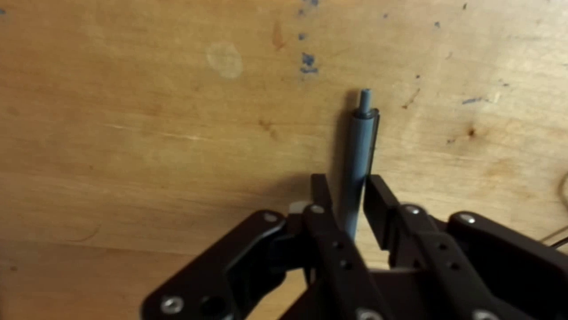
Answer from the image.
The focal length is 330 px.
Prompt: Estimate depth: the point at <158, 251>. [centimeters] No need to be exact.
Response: It's roughly 20 cm from the lens.

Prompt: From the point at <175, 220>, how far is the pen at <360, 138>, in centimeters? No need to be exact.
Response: I'd say 11 cm.

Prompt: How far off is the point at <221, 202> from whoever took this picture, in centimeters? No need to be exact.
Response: It's 18 cm away.

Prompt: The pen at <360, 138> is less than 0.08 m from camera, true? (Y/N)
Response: N

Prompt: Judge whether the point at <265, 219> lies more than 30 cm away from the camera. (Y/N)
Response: N

